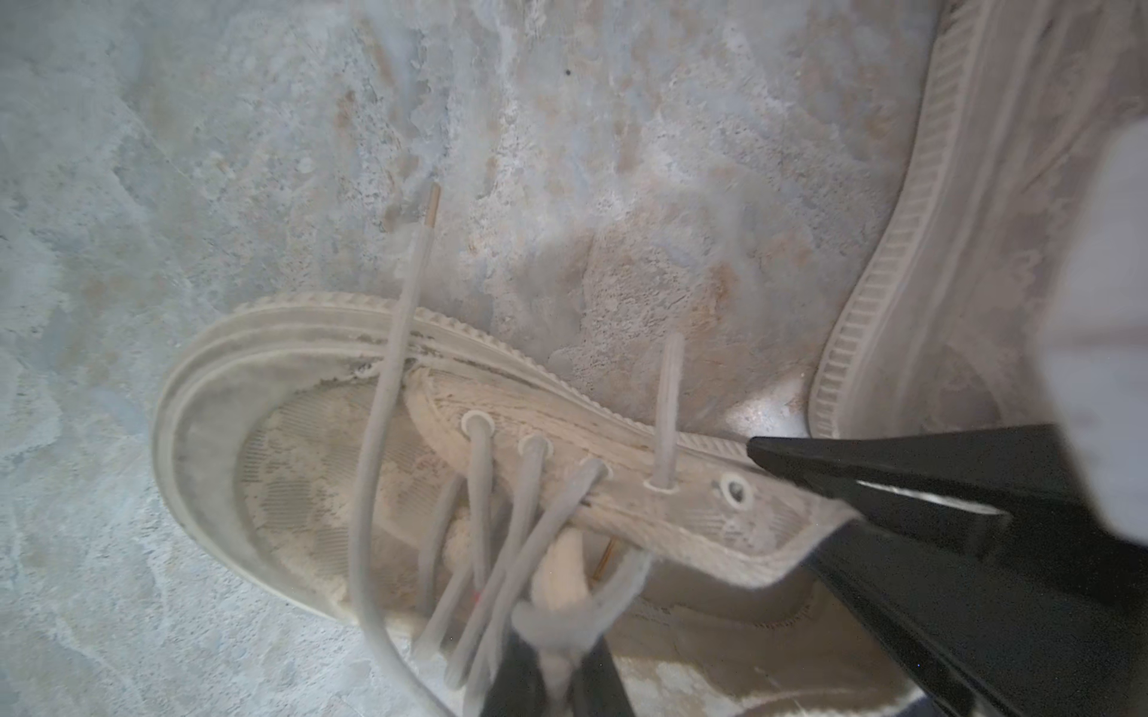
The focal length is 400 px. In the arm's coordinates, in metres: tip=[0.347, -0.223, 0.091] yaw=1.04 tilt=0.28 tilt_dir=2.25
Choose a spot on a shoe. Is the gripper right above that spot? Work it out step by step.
Shoe: at (269, 389)
Going straight down, the gripper lands at: (539, 465)
Gap right in the picture ≈ -0.085 m
Gap up in the picture ≈ 0.040 m
Picture right, in the arm's axes = (cos(yaw), sin(yaw)) = (cos(1.04), sin(1.04)) = (0.506, 0.862)
Picture up, in the arm's axes = (-sin(yaw), cos(yaw)) = (-0.862, 0.506)
Move = gap right × picture right + gap up × picture up = -0.085 × (0.506, 0.862) + 0.040 × (-0.862, 0.506) = (-0.077, -0.053) m
Goal = tip + move = (0.347, -0.223) + (-0.077, -0.053) = (0.270, -0.276) m
Length of the move = √((-0.077)² + (-0.053)²) = 0.093 m
Lined up (within 0.02 m)? 0.093 ≥ 0.02, so no
